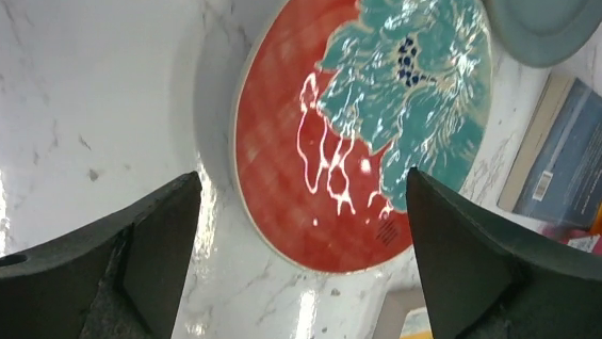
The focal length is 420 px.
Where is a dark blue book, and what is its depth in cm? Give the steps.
Pixel: (571, 157)
Edge pixels: (546, 222), (598, 94)
Span in the image = sqrt((598 - 546)^2 + (222 - 94)^2) = 138 px
Actual span ≈ 14.7 cm
Depth = focal length * actual span / span in the image = 420 * 14.7 / 138 = 44.7 cm
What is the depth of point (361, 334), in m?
0.362
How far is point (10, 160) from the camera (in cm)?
18.9
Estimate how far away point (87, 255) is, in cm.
7.5
